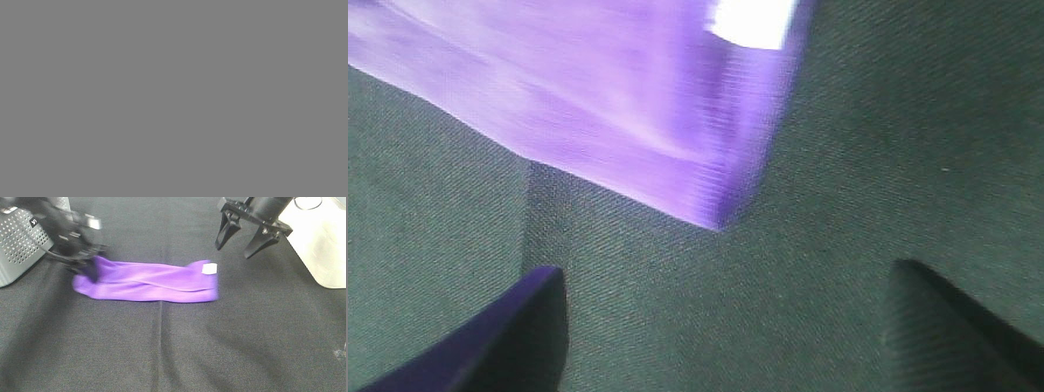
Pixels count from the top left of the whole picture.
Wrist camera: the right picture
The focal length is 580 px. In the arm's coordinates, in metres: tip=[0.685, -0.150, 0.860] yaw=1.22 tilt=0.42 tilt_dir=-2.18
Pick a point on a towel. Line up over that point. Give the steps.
Towel: pixel (583, 48)
Going straight down, the gripper lands at: (833, 169)
Offset right in the image ≈ -0.100 m
Offset up in the image ≈ 0.042 m
Image right, in the arm's axes = (cos(yaw), sin(yaw)) = (cos(1.22), sin(1.22)) = (0.344, 0.939)
Image up, in the arm's axes = (-sin(yaw), cos(yaw)) = (-0.939, 0.344)
Move = offset right · image right + offset up · image up = -0.100 · (0.344, 0.939) + 0.042 · (-0.939, 0.344) = (-0.074, -0.079) m
Goal = tip + move = (0.685, -0.150) + (-0.074, -0.079) = (0.611, -0.229) m
Distance to move = √((-0.074)² + (-0.079)²) = 0.108 m
Lined up to begin with (within 0.02 m)? 0.108 ≥ 0.02, so no
